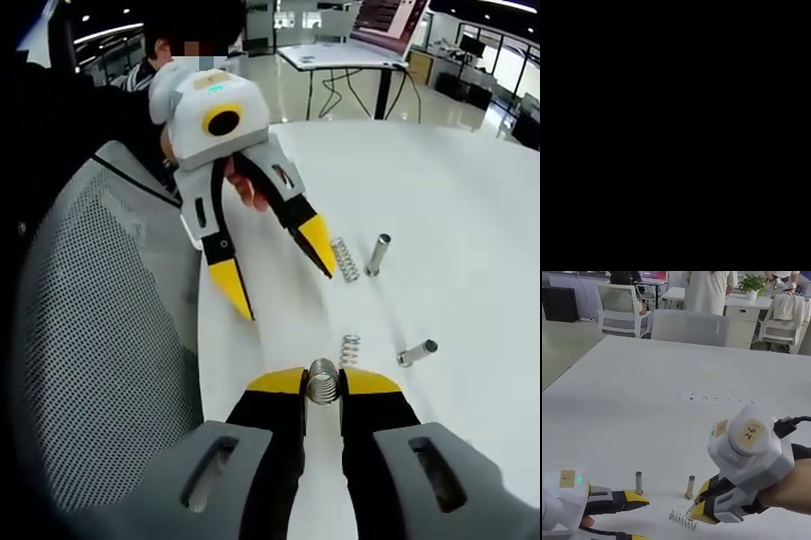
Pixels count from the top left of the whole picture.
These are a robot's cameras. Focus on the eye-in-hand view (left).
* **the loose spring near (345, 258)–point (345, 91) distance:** 266.4 centimeters.
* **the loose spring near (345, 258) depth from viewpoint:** 25.0 centimeters.
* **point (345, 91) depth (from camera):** 196.8 centimeters.
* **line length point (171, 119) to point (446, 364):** 31.5 centimeters.
